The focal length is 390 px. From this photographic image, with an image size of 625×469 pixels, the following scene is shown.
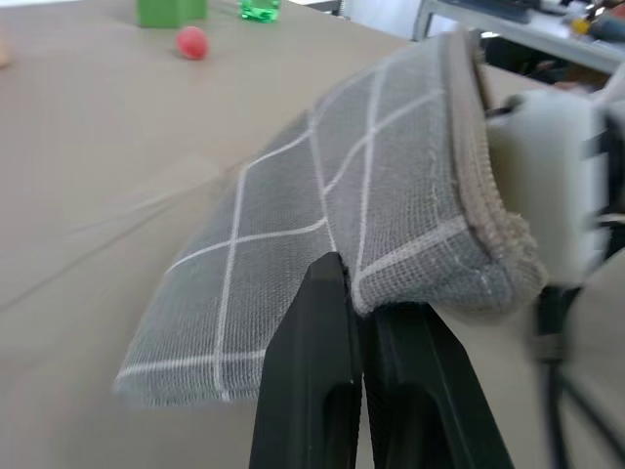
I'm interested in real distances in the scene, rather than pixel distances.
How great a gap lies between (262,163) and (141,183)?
12.0cm

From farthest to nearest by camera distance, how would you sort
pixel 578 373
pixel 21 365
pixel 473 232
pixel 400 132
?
pixel 578 373, pixel 21 365, pixel 400 132, pixel 473 232

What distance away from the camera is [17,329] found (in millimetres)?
159

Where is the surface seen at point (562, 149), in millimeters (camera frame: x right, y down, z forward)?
(69, -24, 105)

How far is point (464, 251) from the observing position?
0.061 metres

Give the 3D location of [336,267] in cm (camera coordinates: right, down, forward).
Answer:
(0.5, 0.6, 7.9)

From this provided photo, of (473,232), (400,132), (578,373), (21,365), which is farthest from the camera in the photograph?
(578,373)

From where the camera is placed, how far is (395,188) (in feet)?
0.250

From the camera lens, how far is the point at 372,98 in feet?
0.386

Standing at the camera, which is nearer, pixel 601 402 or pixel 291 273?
pixel 291 273

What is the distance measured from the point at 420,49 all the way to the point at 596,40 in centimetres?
135.0

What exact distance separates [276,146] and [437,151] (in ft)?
0.331

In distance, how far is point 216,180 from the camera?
256 mm

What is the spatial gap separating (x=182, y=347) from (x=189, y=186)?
162 mm

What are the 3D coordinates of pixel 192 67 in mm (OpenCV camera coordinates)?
(-126, -176, 398)

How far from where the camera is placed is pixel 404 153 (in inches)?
3.22

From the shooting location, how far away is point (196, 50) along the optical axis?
15.92 inches

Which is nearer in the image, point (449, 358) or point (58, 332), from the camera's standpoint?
point (449, 358)

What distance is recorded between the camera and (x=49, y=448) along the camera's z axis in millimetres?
127

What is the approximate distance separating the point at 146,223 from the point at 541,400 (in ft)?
0.717

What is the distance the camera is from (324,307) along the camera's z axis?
2.61 inches

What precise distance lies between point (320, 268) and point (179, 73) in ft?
1.217

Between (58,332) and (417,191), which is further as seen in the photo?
(58,332)
